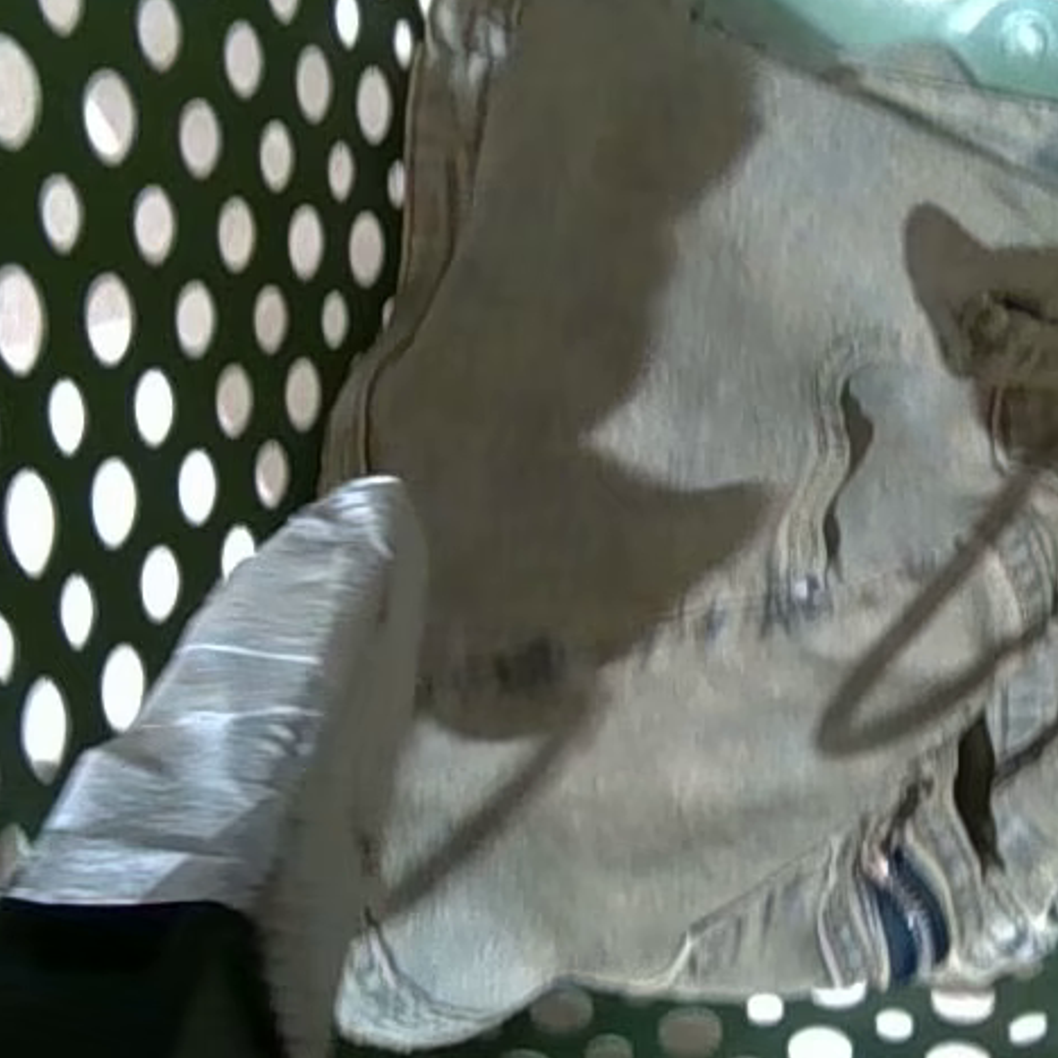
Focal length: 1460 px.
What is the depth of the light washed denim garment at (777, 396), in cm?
36.4
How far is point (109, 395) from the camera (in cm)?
23.6
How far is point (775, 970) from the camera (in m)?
0.351
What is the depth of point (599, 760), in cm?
34.1
